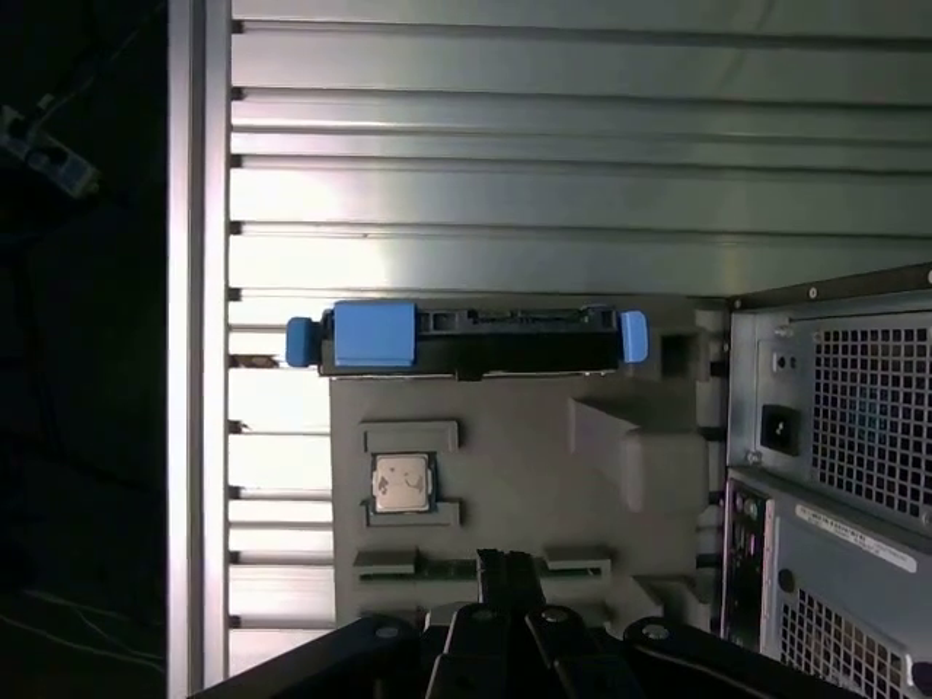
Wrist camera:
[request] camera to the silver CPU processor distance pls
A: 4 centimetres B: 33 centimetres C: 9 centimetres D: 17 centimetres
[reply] B
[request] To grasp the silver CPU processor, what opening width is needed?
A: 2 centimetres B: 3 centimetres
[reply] B
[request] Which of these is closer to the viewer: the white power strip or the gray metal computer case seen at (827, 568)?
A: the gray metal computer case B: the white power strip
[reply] A
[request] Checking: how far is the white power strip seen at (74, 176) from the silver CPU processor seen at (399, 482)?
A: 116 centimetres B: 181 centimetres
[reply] A
